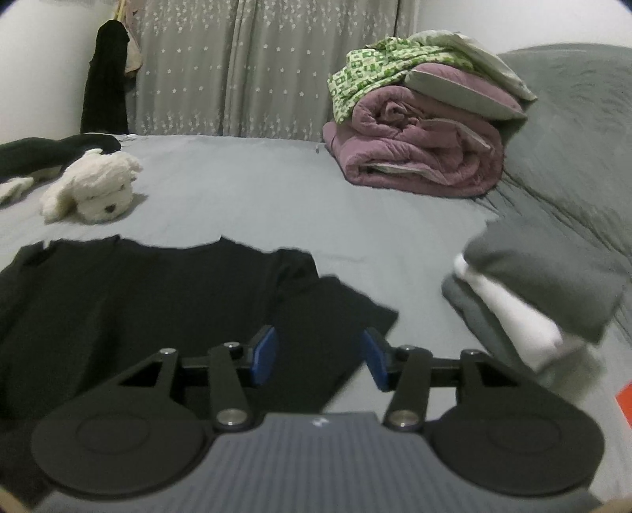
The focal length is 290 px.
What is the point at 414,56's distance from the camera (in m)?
0.68

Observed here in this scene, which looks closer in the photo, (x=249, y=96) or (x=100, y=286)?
(x=100, y=286)

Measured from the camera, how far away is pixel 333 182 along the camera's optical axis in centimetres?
76.4

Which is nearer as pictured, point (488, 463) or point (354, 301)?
point (488, 463)

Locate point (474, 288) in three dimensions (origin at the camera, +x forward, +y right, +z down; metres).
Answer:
(0.314, 0.185, 0.033)

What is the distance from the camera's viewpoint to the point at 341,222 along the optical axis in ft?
1.77

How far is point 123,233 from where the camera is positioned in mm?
403

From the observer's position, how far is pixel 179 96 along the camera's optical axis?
1.90 meters

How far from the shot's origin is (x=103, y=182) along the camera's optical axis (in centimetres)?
39.9

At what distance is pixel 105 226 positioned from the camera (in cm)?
41.2

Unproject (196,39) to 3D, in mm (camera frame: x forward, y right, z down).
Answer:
(1661, -960, -1742)

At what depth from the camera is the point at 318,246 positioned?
0.44 metres

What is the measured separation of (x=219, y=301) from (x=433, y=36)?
97.1 centimetres

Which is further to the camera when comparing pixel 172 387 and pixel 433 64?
pixel 433 64

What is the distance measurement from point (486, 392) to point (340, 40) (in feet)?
8.03

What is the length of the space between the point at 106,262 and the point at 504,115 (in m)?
1.05

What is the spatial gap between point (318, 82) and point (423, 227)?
1.93 m

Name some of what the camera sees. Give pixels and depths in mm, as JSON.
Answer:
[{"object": "rolled pink quilt", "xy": [415, 157], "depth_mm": 762}]
